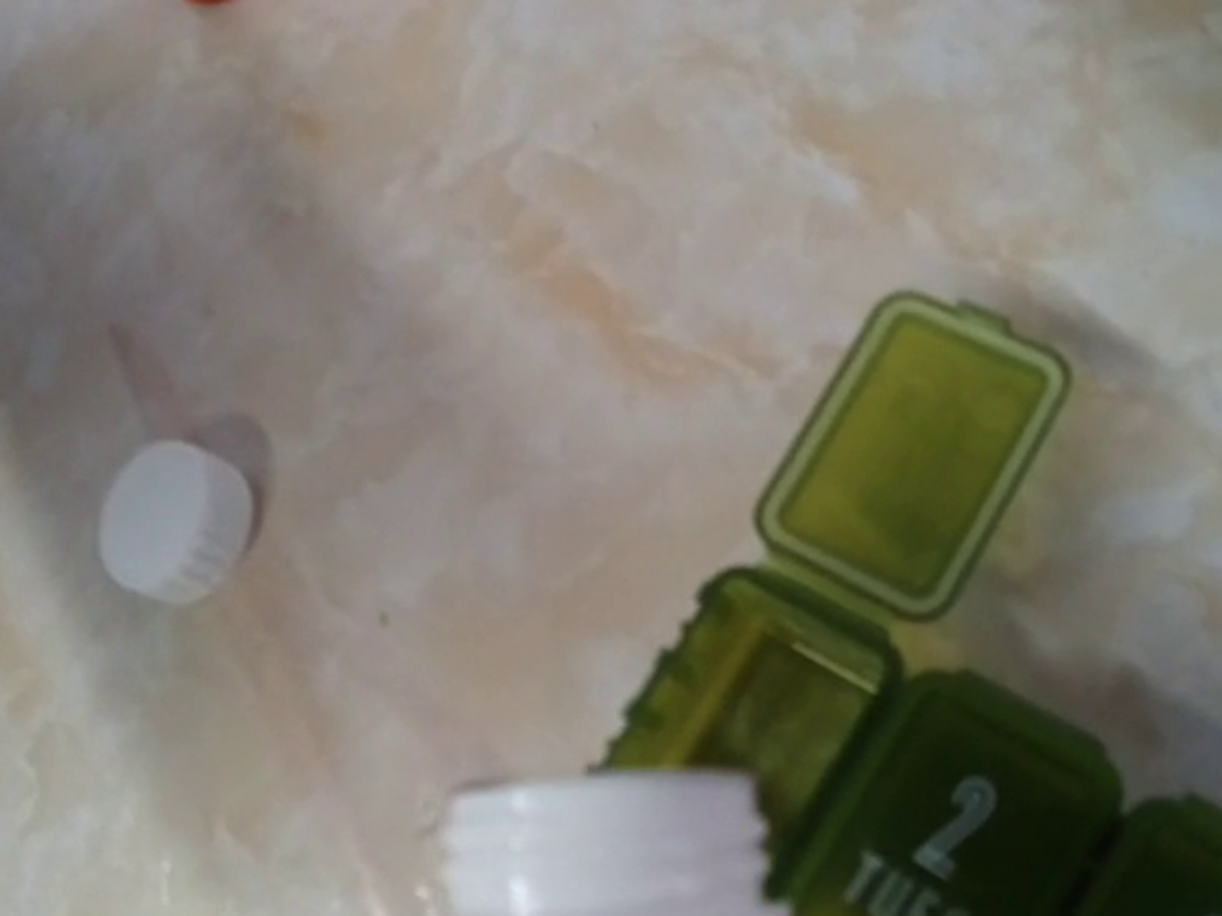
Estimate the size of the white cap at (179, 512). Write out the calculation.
Real size: about 2.9 cm
Edges: (146, 596), (204, 450)
Size in pixels = sqrt((204 - 146)^2 + (596 - 450)^2) = 157 px
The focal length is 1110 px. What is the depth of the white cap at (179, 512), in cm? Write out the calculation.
Distance = focal length * real size / size in pixels = 1110 * 2.9 / 157 = 20.5 cm
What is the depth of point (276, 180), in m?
0.239
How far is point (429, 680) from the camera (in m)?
0.180
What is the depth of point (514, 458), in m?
0.188
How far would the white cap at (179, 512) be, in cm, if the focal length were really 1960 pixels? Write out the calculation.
Distance = focal length * real size / size in pixels = 1960 * 2.9 / 157 = 36.2 cm
